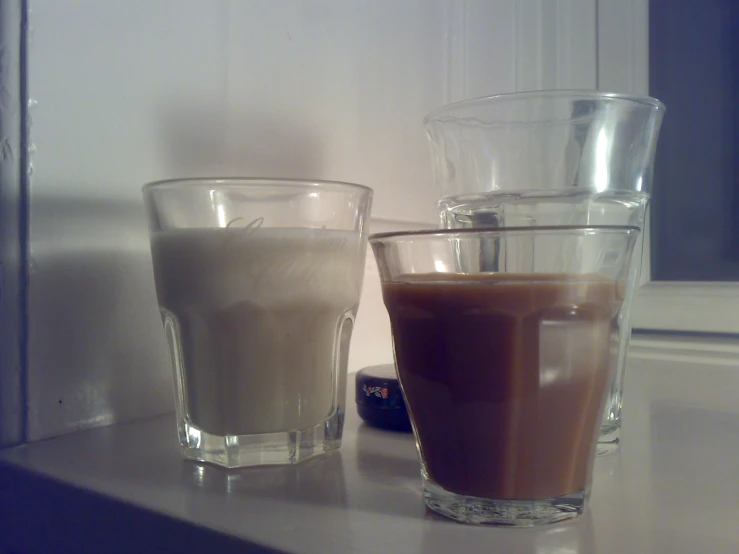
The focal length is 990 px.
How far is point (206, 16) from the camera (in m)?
0.421
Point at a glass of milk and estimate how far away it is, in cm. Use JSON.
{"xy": [257, 312], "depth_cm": 34.0}
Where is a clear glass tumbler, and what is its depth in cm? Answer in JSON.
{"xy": [550, 174], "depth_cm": 39.3}
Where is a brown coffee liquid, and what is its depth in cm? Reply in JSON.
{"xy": [505, 378], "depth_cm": 29.1}
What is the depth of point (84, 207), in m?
0.379
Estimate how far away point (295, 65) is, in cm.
46.4
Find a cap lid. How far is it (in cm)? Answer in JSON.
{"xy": [381, 398], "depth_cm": 39.6}
